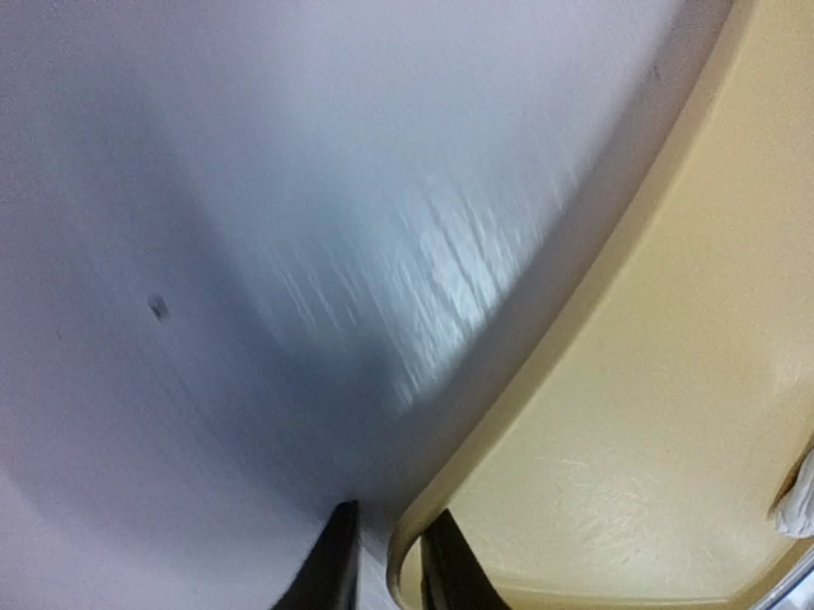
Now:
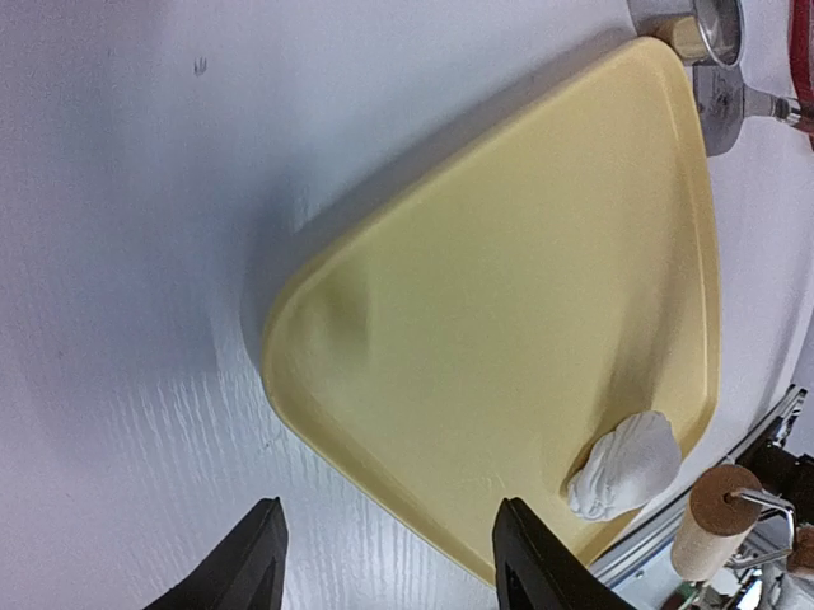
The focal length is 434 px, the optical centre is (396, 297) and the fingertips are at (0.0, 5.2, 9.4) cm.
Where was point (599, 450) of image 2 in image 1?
[806, 476]
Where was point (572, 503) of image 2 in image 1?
[781, 527]
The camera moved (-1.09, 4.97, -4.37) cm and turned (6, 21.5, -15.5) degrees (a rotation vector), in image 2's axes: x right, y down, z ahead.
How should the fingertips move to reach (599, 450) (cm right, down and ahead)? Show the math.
Same point in image 1: (806, 476)
Lens distortion: too large to triangulate
Depth by eye ≈ 21.5 cm
Right of the camera ≈ 11.4 cm
Down from the camera ≈ 8.6 cm
From the fingertips = (right, down, depth) − fingertips = (11.4, 8.6, 21.5) − (0.0, 5.2, 9.4) = (11.4, 3.4, 12.1) cm
Between the fingers? no
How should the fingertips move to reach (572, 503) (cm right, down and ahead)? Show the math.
Same point in image 1: (781, 527)
Lens distortion: too large to triangulate
Depth by eye ≈ 21.9 cm
Right of the camera ≈ 10.3 cm
Down from the camera ≈ 12.1 cm
From the fingertips = (right, down, depth) − fingertips = (10.3, 12.1, 21.9) − (0.0, 5.2, 9.4) = (10.3, 6.9, 12.5) cm
Between the fingers? no
